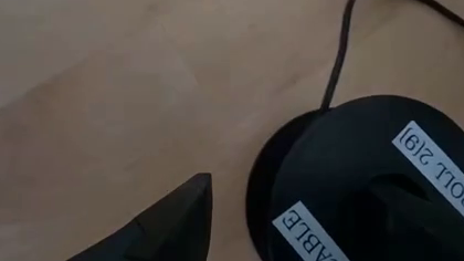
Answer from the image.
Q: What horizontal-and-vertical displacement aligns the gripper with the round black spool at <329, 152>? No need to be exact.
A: Right by 1 cm, up by 2 cm
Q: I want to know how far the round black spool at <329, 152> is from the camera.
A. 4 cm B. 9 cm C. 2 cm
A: B
